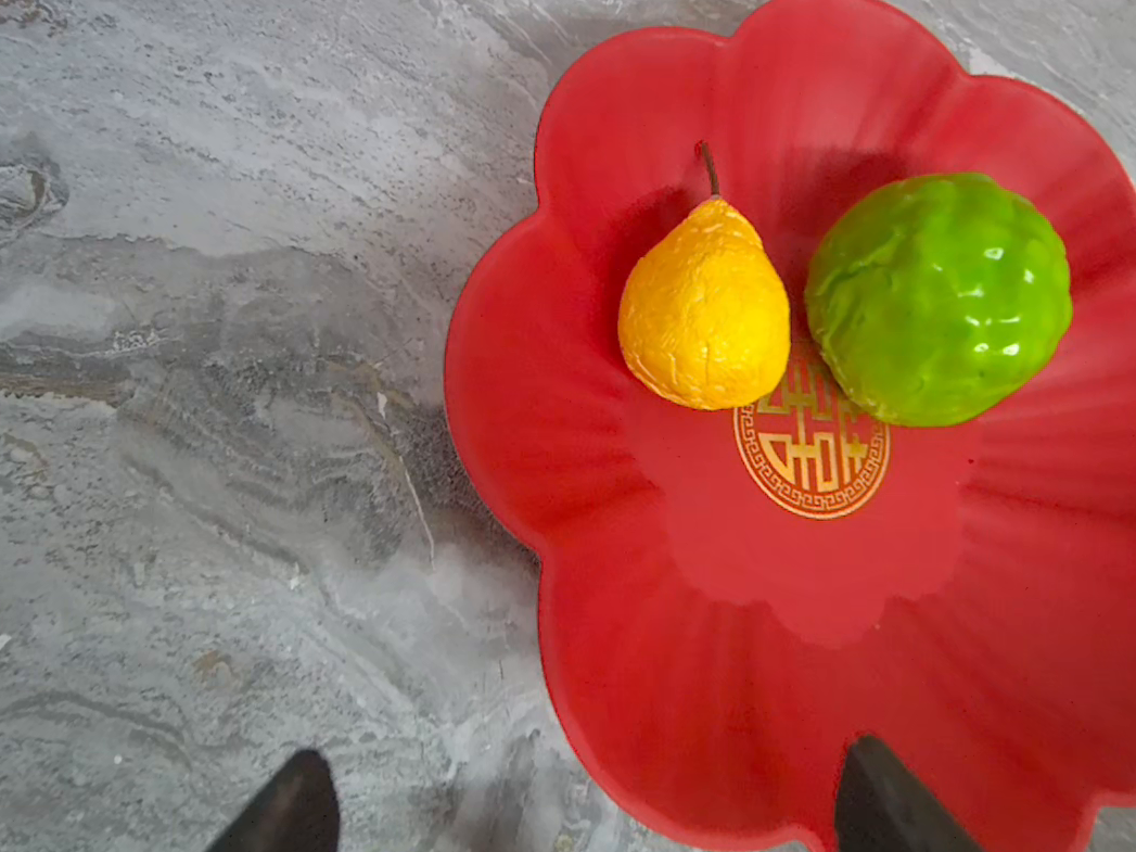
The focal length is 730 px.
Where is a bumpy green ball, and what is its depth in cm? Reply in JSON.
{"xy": [943, 263], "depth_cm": 20.7}
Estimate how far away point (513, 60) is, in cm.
27.0
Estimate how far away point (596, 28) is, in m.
0.282
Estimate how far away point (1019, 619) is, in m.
0.243
